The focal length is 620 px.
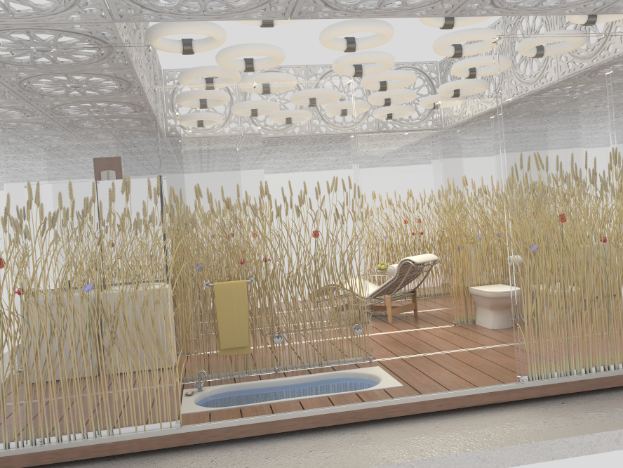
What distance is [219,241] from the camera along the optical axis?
550cm

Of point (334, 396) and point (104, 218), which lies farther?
point (334, 396)

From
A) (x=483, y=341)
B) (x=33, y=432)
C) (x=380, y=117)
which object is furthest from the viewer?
(x=380, y=117)

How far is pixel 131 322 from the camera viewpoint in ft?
13.7

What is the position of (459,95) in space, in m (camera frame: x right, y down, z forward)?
(2.18, -2.02, 9.07)

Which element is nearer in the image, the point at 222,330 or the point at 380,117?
the point at 222,330

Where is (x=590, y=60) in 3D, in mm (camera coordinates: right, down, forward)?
(2140, -1327, 4726)

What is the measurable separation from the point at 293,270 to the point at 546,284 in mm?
2150

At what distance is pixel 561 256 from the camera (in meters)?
4.70

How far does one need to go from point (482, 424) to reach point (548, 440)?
501mm

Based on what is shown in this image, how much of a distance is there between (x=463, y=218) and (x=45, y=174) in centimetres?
470

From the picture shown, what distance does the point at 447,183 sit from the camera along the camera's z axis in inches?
282

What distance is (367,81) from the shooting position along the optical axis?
7.75m

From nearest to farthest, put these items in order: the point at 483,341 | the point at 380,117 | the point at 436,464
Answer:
the point at 436,464, the point at 483,341, the point at 380,117

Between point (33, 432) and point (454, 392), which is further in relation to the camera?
point (454, 392)

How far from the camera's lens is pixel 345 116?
569 cm

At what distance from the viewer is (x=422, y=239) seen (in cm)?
974

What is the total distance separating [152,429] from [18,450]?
848mm

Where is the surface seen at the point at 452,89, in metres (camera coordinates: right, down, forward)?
(1.96, -2.00, 8.55)

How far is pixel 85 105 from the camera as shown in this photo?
13.5ft

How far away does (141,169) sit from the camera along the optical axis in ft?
13.7

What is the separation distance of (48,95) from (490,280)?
5.18m

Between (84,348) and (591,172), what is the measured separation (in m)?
3.88
